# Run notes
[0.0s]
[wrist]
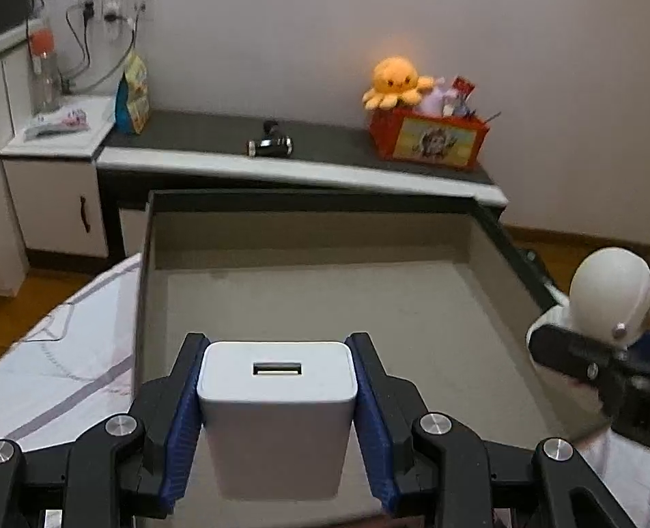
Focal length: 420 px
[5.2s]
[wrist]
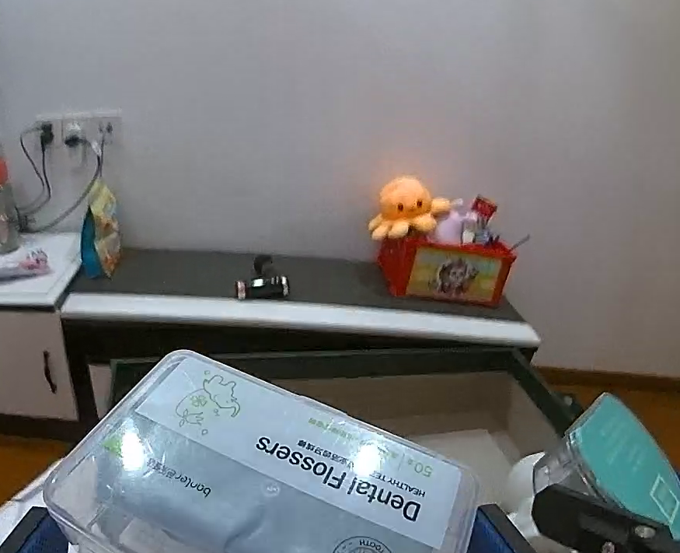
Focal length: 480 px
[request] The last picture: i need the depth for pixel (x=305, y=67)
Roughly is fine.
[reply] Maybe 116 centimetres.
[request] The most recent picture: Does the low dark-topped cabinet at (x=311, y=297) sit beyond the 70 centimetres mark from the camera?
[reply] yes
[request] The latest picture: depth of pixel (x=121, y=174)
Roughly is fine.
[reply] Looks like 118 centimetres.
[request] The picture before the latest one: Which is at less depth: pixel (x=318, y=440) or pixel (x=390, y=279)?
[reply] Pixel (x=318, y=440) is nearer.
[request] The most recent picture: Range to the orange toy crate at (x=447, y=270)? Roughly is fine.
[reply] Roughly 121 centimetres from the viewpoint.
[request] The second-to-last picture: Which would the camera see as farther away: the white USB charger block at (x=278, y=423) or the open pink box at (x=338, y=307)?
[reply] It would be the open pink box.
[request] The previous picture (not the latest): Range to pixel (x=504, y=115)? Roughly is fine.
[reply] 139 centimetres from the camera.
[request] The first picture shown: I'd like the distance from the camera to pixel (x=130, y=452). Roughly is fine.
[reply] Close to 7 centimetres.
